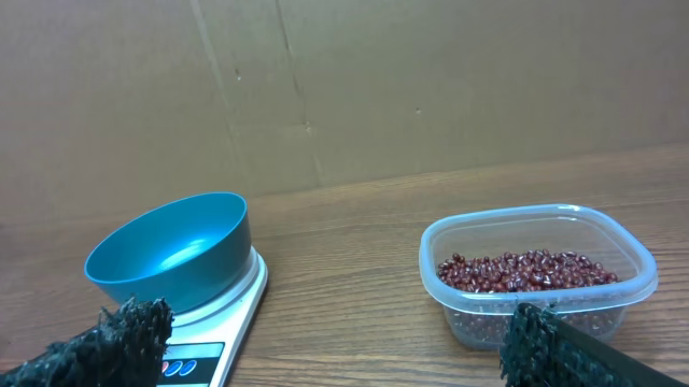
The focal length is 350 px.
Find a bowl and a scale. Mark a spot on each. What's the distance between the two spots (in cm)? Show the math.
Bowl: at (164, 254), depth: about 43.1 cm
Scale: at (211, 327), depth: about 34.1 cm
Gap across the image: about 10.8 cm
Depth gap = 43.1 - 34.1 = 9.0 cm
Straight-line distance = sqrt(gap across the image^2 + depth gap^2) = sqrt(10.8^2 + 9.0^2) = 14.1 cm
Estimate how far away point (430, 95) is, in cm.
56.0
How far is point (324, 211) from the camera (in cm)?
56.5
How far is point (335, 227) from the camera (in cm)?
51.2
